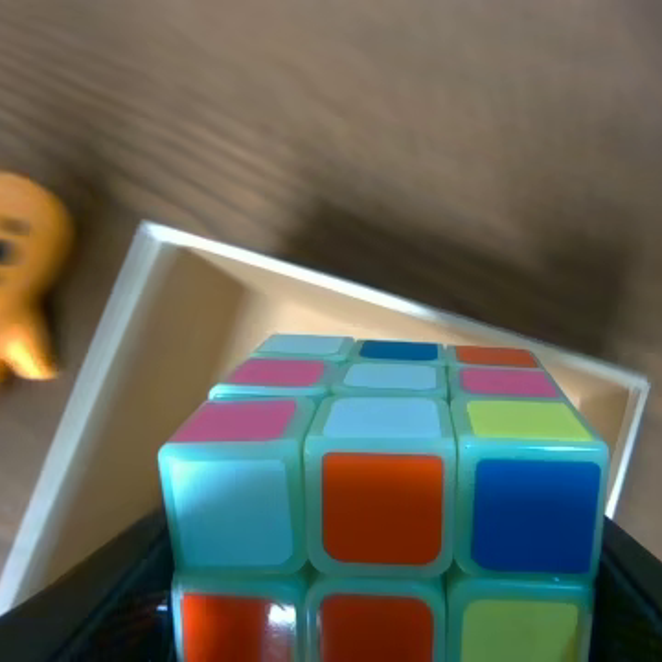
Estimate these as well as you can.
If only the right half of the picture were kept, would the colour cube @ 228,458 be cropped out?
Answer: yes
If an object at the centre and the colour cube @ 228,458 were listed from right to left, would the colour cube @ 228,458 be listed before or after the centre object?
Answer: after
